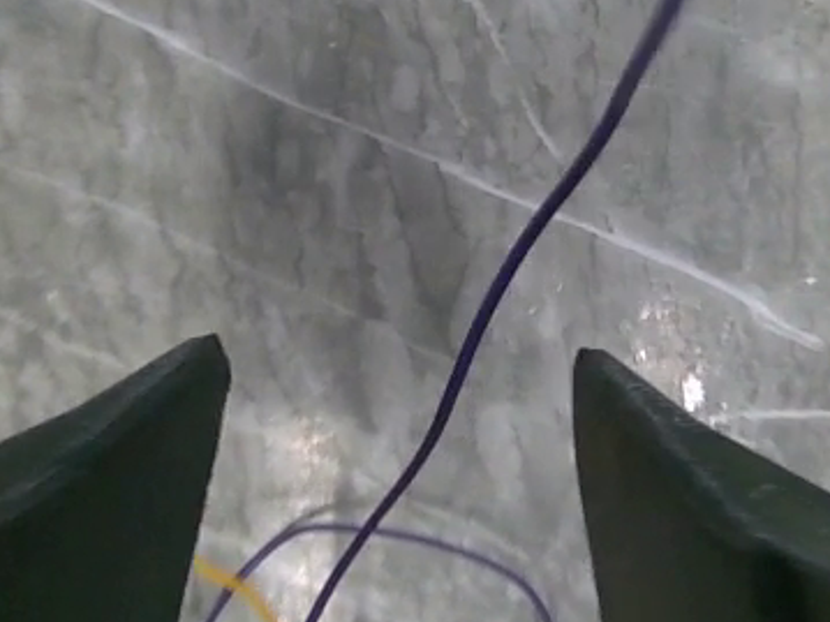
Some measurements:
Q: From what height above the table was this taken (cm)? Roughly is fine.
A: The lens's height over the table is 21 cm.
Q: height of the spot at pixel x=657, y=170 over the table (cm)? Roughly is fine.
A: The spot at pixel x=657, y=170 is 0 cm above the table.
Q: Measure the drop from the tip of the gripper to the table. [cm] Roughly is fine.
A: The fingertips are 6 cm off the table.
